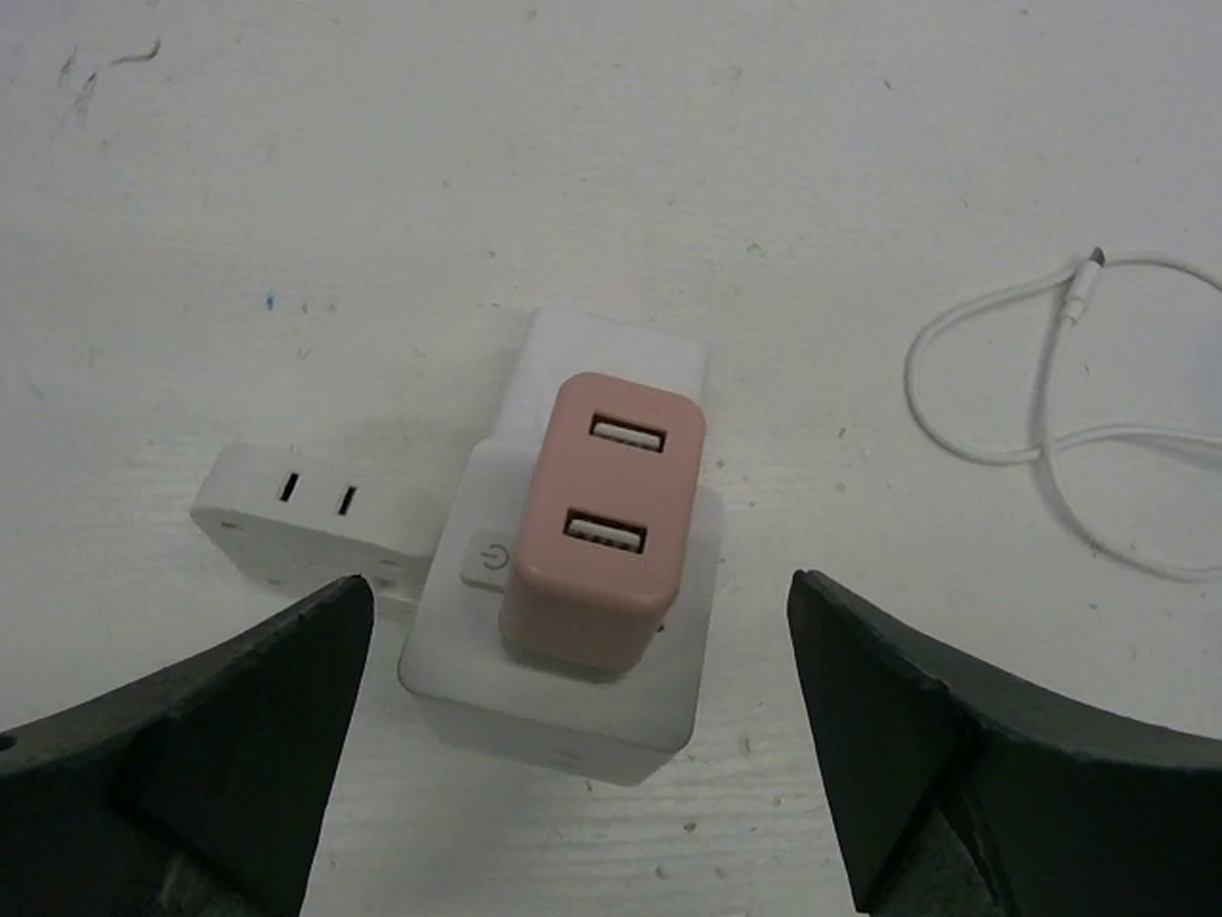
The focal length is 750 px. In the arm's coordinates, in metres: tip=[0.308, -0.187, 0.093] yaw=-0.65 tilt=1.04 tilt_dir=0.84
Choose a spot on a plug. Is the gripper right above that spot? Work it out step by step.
Plug: at (596, 574)
Where the gripper would land: (582, 587)
Offset right in the image ≈ -0.001 m
Offset up in the image ≈ 0.001 m
Image right, in the arm's axes = (cos(yaw), sin(yaw)) = (cos(-0.65), sin(-0.65)) = (0.796, -0.605)
Image up, in the arm's axes = (-sin(yaw), cos(yaw)) = (0.605, 0.796)
Move = offset right × image right + offset up × image up = -0.001 × (0.796, -0.605) + 0.001 × (0.605, 0.796) = (0.000, 0.001) m
Goal = tip + move = (0.308, -0.187) + (0.000, 0.001) = (0.308, -0.186) m
Distance to move = √(0.000² + 0.001²) = 0.001 m
Lined up (within 0.02 m)? 0.001 < 0.02, so yes
